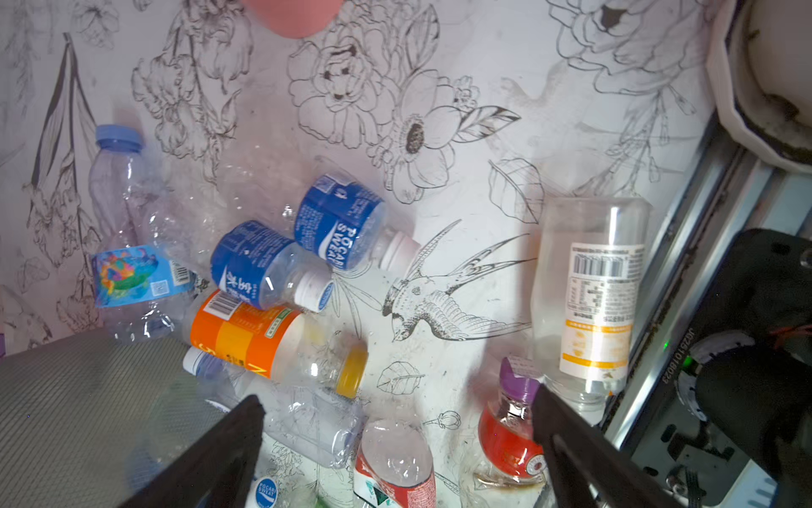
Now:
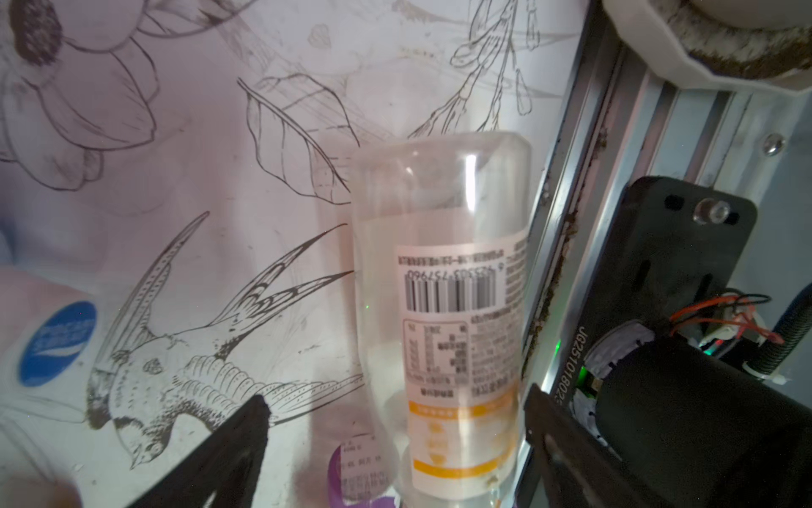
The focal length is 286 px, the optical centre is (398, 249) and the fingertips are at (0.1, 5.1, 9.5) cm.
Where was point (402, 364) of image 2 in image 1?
[564, 300]
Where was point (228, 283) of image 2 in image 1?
[461, 256]
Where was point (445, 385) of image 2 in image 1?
[588, 312]
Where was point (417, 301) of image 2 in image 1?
[579, 268]
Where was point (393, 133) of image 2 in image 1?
[565, 188]
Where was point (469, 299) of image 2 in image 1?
[607, 270]
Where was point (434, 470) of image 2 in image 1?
[575, 359]
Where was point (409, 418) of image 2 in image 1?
[564, 329]
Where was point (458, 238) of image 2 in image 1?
[605, 242]
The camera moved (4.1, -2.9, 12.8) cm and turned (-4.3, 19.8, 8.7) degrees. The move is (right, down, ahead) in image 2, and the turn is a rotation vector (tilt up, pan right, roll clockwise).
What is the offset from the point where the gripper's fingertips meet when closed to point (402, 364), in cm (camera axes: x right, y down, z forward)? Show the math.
Same point in image 1: (564, 300)
Lens distortion: small
With the camera's turn undone = (564, 300) rotated by (4.3, -19.8, -8.7) degrees = (453, 258)
Parallax in y = 258 − 364 = -106 px
Pixels from centre = 258 − 249 = 9 px
Depth = (focal length × move down − pixels from centre × move ahead) / parallax = (286 × (-2.9) − 9 × 12.8) / (-106) = (-829.4 − 115.2) / (-106) = -944.6 / (-106) = 8.9 cm
Right of the camera ≈ 0.1 cm
Down from the camera ≈ 3.3 cm
From the fingertips = (right, down, depth) − fingertips = (0.1, 3.3, 8.9) − (0.1, 5.1, 9.5) = (0.0, -1.8, -0.6) cm
Would the fingertips close on that exact spot? no
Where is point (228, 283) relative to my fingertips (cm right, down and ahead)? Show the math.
Same point in image 1: (461, 256)
Lens distortion: small
With the camera's turn undone = (461, 256) rotated by (4.3, -19.8, -8.7) degrees = (360, 232)
Parallax in x = 360 − 228 = 132 px
Pixels from centre = 360 − 398 = -38 px
Depth = (focal length × move right − pixels from centre × move ahead) / parallax = (286 × 4.1 − (-38) × 12.8) / 132 = (1172.6 − (-486.4)) / 132 = 1659 / 132 = 12.6 cm
Right of the camera = (x − centre x) × depth / focal length = (228 − 398) × 12.6 / 286 = -7.5 cm
Down from the camera = (y − centre y) × depth / focal length = (283 − 249) × 12.6 / 286 = 1.5 cm
From the fingertips = (right, down, depth) − fingertips = (-7.5, 1.5, 12.6) − (0.1, 5.1, 9.5) = (-7.6, -3.6, 3.1) cm
Would the fingertips close on that exact spot? no
